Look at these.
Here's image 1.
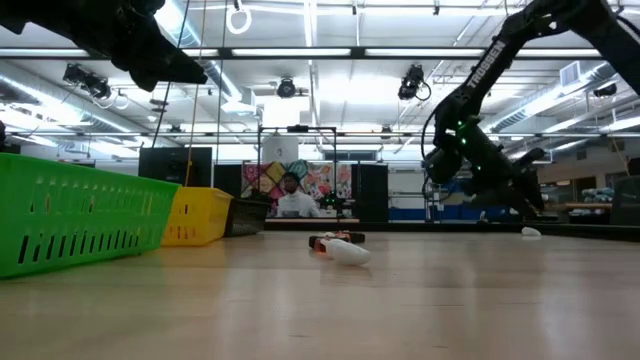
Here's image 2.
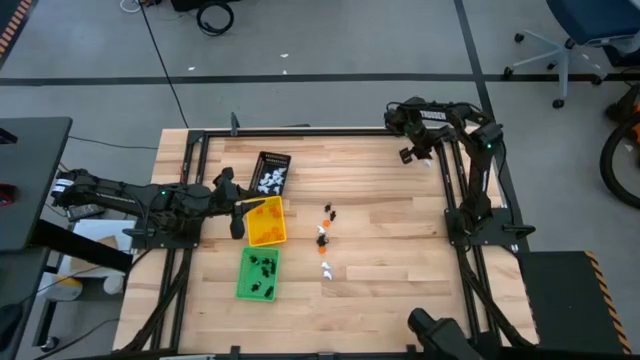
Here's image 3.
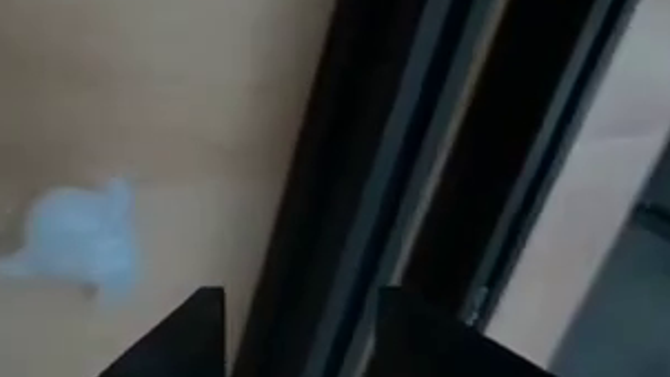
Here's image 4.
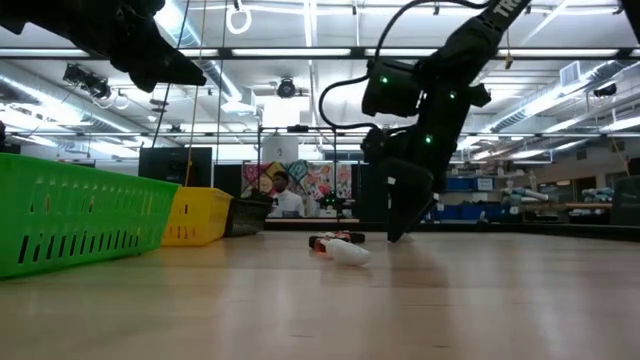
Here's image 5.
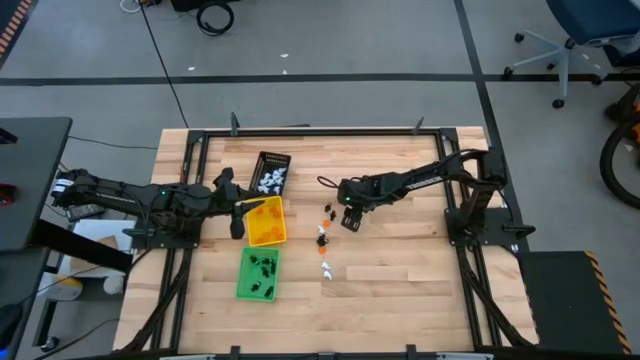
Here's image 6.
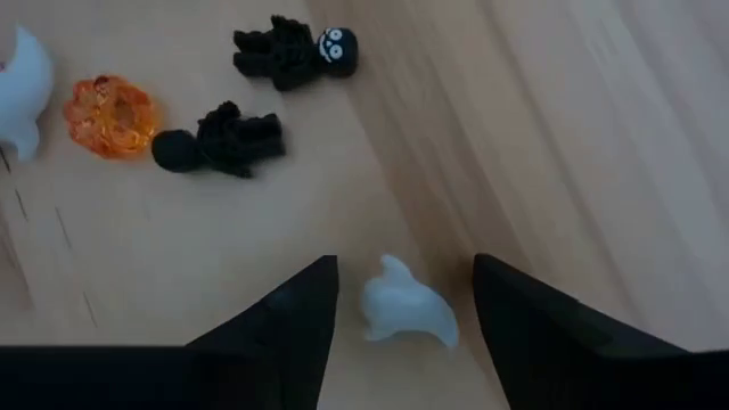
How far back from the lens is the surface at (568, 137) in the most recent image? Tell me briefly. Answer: It's about 11.2 centimeters away.
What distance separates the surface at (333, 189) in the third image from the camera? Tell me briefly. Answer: Depth: 15.5 centimeters.
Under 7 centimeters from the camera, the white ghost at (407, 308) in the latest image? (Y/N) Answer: N.
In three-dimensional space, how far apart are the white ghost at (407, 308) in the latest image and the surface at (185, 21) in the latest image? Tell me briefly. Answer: Somewhere around 10.7 centimeters.
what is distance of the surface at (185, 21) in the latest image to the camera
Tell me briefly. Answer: Around 11.0 centimeters.
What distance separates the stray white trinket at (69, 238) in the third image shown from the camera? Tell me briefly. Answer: The depth is 12.5 centimeters.
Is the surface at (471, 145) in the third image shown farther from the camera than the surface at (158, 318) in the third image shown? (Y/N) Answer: Y.
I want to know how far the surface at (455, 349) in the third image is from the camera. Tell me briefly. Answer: The depth is 8.3 centimeters.
